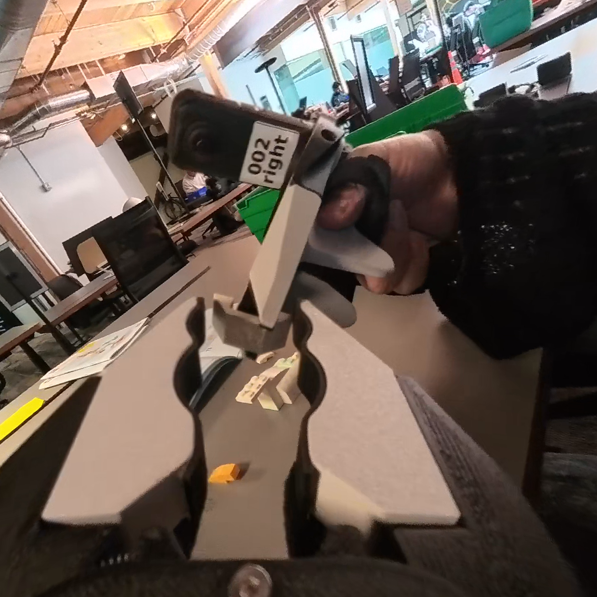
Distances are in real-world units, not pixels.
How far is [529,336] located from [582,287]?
33 millimetres

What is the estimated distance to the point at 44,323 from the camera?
1.988 metres

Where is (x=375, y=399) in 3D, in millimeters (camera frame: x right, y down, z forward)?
(18, 25, 88)

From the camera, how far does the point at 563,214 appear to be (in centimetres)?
20.7

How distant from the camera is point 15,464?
2.42 inches

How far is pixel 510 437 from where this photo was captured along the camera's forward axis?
17.9 cm

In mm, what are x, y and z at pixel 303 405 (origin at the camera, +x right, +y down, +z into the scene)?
(2, 78, 259)

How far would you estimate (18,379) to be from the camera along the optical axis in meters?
4.020

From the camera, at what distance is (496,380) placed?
213 mm

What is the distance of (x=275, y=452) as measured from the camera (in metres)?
0.228

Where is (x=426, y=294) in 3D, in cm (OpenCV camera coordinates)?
(10.2, 0.0, 31.9)

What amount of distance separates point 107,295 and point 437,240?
8.251 feet

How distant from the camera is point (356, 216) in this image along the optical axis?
18.0 cm

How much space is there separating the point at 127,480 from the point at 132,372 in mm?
33

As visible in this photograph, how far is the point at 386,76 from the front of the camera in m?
5.232

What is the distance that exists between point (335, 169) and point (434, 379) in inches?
5.36

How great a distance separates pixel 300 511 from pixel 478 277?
158 millimetres
